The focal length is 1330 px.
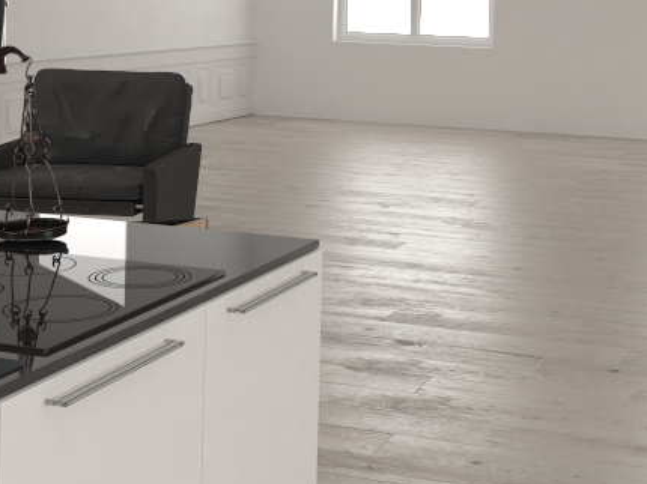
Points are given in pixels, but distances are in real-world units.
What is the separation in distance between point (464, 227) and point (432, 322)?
226 cm

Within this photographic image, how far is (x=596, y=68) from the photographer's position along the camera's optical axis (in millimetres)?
12880

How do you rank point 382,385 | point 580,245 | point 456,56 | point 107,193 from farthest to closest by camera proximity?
point 456,56, point 580,245, point 107,193, point 382,385

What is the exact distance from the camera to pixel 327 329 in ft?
18.9

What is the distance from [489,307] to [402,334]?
0.64 metres

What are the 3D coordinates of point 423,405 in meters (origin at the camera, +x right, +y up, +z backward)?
(0.36, -0.57, -4.79)

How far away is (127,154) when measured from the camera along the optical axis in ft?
23.0

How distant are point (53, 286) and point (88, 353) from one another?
0.40 metres

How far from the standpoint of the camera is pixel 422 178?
1004 cm

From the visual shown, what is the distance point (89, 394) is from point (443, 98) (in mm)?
11612

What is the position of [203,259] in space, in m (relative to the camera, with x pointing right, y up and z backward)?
(-0.25, -0.03, -2.88)

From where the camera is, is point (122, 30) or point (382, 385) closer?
point (382, 385)

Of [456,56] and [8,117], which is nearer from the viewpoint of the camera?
[8,117]

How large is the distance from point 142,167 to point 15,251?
3955 millimetres

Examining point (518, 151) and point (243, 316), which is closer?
point (243, 316)

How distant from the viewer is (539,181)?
32.8 ft

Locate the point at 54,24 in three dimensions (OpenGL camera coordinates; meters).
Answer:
(-2.15, 1.74, -10.76)

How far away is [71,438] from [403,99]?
11703 millimetres

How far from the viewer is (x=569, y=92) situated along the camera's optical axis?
13.0 m

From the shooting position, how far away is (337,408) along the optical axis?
15.6 ft

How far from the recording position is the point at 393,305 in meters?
6.18

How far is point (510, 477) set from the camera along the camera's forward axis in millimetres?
4129

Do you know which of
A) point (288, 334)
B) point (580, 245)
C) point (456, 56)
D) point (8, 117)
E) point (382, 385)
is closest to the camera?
point (288, 334)
